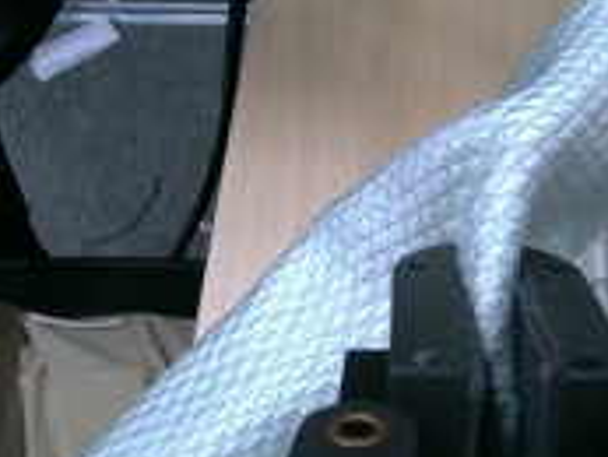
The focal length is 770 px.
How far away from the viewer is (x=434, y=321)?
8.1 centimetres

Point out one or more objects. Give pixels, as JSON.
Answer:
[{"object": "pale quilted cloth", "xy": [363, 339]}]

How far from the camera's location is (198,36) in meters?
1.25

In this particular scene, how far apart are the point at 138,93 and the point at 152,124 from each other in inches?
2.66

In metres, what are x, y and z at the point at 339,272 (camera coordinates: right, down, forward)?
(0.005, 0.006, 0.100)

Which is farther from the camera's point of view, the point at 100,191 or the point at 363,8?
the point at 100,191

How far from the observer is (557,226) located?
11.1 centimetres

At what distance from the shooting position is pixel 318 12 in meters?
0.40

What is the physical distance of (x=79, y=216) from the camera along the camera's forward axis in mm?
1121

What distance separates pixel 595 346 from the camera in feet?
0.24

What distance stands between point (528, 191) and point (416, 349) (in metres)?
0.03

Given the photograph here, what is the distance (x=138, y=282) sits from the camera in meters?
0.52

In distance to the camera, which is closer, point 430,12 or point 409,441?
point 409,441

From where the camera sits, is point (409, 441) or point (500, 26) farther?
point (500, 26)

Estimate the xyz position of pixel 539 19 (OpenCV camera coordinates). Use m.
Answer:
(0.119, -0.106, 0.376)

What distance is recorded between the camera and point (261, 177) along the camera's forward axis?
1.160 feet
